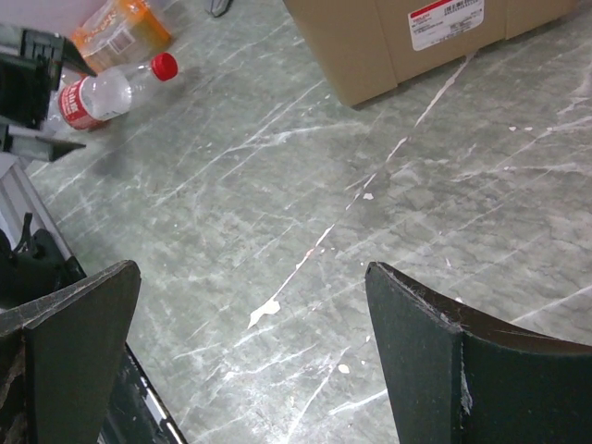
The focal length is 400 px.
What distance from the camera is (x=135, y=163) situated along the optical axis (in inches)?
19.80

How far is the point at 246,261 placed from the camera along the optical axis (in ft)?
1.223

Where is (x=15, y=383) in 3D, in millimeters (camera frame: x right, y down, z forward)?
(-54, 31, 73)

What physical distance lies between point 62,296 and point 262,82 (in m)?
0.409

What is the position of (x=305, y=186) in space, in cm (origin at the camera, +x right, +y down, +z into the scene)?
(0.8, -3.4, 38.1)

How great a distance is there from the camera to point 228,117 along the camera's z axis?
18.26 inches

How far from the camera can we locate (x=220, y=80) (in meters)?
0.500

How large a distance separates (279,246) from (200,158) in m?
0.163

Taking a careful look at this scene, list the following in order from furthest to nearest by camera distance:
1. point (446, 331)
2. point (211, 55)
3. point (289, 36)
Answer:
1. point (211, 55)
2. point (289, 36)
3. point (446, 331)

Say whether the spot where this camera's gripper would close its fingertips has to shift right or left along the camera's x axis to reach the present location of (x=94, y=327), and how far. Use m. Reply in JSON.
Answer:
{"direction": "left", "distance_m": 0.040}

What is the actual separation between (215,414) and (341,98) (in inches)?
11.74

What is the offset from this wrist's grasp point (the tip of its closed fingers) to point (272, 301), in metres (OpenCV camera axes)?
(-0.005, 0.050, 0.198)

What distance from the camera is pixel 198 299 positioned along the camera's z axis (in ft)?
1.240

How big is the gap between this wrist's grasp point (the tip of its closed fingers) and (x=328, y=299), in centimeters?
18.8

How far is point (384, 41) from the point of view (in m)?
0.323

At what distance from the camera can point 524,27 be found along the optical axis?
337mm

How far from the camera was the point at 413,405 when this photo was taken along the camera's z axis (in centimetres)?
10.5

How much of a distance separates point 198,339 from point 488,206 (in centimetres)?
26.5

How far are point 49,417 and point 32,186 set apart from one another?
0.617m

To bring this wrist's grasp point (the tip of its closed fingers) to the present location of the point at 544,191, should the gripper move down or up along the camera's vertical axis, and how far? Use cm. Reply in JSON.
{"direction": "up", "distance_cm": 4.0}

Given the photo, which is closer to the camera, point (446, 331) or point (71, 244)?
point (446, 331)

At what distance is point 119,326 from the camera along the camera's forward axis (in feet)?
0.415

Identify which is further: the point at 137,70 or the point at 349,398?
the point at 137,70

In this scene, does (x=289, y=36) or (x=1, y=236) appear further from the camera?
(x=289, y=36)

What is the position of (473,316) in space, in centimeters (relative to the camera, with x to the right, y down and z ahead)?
(4.0, 2.2, 9.4)

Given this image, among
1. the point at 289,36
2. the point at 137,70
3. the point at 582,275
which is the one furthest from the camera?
the point at 137,70

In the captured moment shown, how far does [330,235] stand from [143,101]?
36.6 centimetres
